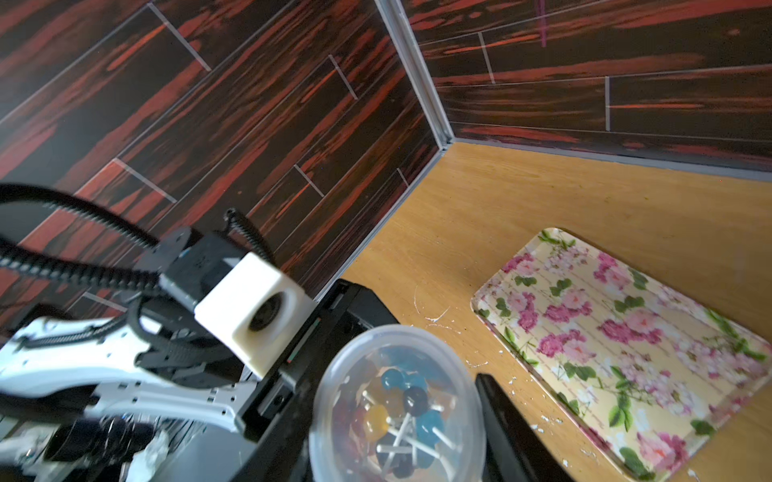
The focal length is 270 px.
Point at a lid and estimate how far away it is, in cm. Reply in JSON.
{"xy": [397, 333], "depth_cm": 9.6}
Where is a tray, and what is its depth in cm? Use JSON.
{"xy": [626, 333], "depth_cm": 37.0}
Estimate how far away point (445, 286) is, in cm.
56.6
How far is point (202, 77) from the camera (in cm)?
51.7
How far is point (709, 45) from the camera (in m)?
0.354
